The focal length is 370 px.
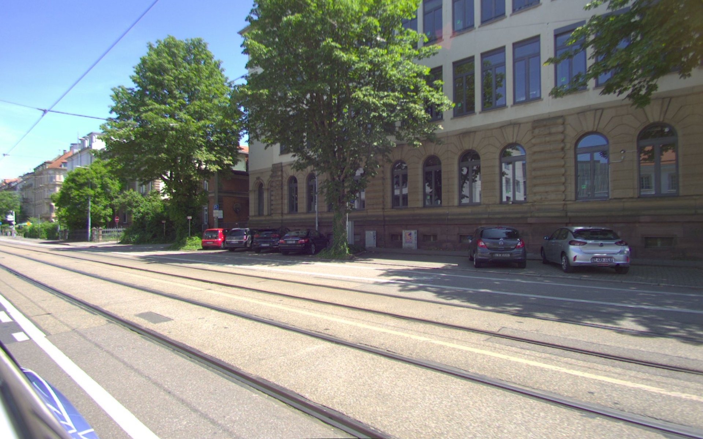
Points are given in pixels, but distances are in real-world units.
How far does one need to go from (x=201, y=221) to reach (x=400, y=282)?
3373 cm

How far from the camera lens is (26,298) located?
855 centimetres

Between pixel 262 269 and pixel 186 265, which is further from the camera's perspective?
pixel 186 265

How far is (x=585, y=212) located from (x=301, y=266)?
12687 millimetres

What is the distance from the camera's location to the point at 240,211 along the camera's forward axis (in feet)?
131

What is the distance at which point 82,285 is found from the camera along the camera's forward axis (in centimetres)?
1042

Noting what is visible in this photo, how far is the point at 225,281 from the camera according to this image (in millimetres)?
11181

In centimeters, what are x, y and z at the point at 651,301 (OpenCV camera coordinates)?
(646, 171, 772)

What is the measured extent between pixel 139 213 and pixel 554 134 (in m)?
35.3

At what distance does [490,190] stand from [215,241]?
1805 centimetres

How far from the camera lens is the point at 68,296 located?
8.83 metres

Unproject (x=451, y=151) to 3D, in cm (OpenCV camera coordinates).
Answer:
(584, -361, 2021)

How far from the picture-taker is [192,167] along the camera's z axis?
28.2m

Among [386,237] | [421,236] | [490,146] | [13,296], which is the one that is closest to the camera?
[13,296]

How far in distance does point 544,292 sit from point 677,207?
389 inches

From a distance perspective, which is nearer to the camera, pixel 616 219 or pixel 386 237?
pixel 616 219

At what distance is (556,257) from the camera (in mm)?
12282

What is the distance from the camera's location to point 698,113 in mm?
13793

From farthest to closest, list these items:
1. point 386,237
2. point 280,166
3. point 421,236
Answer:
point 280,166 > point 386,237 > point 421,236

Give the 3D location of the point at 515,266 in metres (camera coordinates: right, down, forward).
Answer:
(5.89, 1.64, 12.70)

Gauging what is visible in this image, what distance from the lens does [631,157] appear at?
49.5 ft

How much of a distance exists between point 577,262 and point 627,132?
7816 millimetres

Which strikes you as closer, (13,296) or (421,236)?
(13,296)
